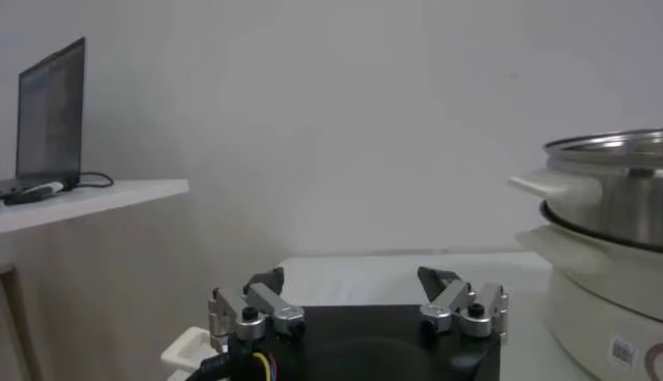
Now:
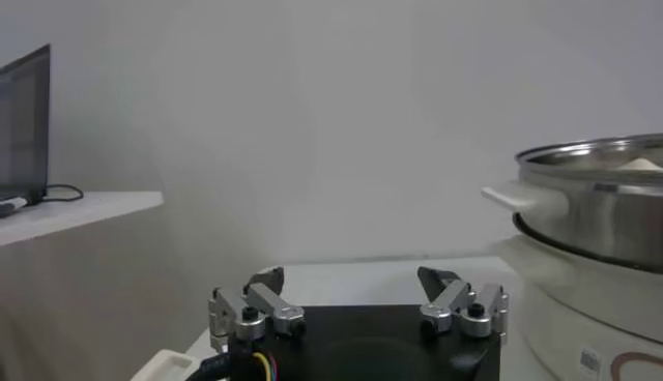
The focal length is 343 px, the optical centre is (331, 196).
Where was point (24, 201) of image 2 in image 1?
[60, 185]
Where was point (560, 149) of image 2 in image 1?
[593, 140]
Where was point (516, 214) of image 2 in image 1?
[544, 204]
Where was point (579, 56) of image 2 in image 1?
[612, 46]
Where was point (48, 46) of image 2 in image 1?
[82, 39]
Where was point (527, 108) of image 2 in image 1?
[555, 100]
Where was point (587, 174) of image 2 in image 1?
[623, 159]
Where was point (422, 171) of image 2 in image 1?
[444, 164]
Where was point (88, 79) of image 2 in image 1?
[118, 72]
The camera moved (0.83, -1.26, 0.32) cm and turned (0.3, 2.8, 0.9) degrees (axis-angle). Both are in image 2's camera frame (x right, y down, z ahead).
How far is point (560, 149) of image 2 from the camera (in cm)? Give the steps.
Match in image 1: (593, 140)
Lens distortion: small
Without the rotation = (593, 140) rotated by (-0.3, -2.8, -0.9) degrees = (566, 140)
Parallax in y = 140 - 149 = -9 px, too small to triangulate
Estimated depth ≈ 41.9 cm
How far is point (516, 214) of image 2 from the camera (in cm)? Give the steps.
Match in image 1: (544, 204)
Lens distortion: small
Without the rotation = (544, 204) rotated by (-0.3, -2.8, -0.9) degrees = (522, 202)
Parallax in y = 202 - 214 = -12 px
Pixels from centre = 202 - 196 = 6 px
Depth = (focal length · move down - pixels from centre · move ahead) / parallax = (343 · (-1.26) - 6 · 0.32) / (-12) = (-432.18 - 1.92) / (-12) = -434.1 / (-12) = 36.2 cm
